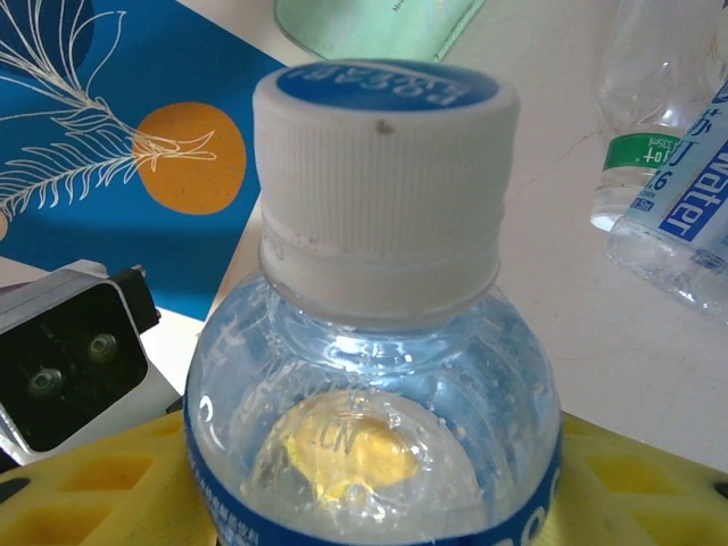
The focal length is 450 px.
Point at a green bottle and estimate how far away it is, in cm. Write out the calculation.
Pixel: (334, 29)
Edges: (282, 30), (462, 30)
Apparent size = 462 - 282 = 180 px
True size ≈ 22.9 cm
Depth = focal length × true size / apparent size = 450 × 22.9 / 180 = 57.2 cm
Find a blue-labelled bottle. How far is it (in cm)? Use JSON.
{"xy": [372, 400], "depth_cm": 7.2}
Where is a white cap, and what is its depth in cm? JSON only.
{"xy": [385, 156], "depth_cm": 6.0}
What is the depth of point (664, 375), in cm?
22.1
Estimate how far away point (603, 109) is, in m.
0.260
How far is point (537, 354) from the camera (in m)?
0.085
